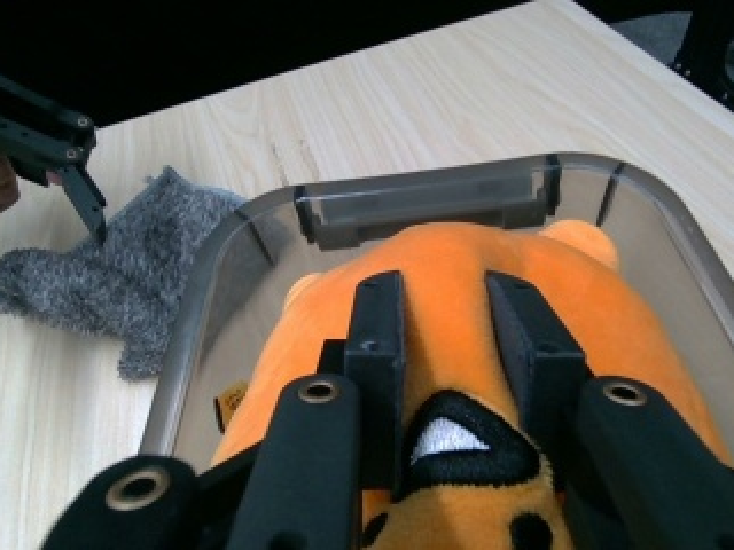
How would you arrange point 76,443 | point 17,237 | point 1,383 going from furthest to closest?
point 17,237 > point 1,383 > point 76,443

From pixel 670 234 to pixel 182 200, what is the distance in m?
0.309

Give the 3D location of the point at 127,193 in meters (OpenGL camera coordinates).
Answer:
(-0.196, 0.067, -0.417)

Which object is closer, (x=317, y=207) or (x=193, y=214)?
(x=317, y=207)

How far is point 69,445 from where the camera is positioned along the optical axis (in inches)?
11.18

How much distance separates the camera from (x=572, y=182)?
178 millimetres

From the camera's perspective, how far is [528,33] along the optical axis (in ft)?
1.575

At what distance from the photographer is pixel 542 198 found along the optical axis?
0.604 ft

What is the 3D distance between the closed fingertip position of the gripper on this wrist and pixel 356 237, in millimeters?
90

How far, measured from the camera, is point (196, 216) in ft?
1.124

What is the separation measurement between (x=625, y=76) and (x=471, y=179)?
32.5cm

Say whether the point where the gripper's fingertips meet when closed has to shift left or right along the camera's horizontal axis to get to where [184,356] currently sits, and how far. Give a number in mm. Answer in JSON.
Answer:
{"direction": "left", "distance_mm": 69}

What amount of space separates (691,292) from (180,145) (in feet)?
1.376

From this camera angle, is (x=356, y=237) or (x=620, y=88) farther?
(x=620, y=88)

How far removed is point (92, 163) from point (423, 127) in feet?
0.960

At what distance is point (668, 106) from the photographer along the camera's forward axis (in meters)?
0.382

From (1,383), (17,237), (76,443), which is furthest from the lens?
(17,237)

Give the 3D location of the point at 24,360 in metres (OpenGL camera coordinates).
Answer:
(-0.218, -0.055, -0.327)

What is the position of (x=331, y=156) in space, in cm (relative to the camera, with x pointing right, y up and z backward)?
(-2.8, 9.6, -40.5)

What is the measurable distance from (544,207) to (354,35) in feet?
2.791

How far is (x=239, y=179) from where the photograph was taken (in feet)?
1.330

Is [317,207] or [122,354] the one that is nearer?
[317,207]

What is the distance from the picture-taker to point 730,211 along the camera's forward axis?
309mm

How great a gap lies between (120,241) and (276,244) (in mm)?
197

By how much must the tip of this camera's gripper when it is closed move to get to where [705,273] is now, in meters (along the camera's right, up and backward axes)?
(0.085, 0.007, -0.029)

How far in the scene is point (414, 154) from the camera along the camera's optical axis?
39.1 centimetres

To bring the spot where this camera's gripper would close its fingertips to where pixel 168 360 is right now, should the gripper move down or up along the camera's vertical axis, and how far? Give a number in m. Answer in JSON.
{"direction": "down", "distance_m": 0.019}
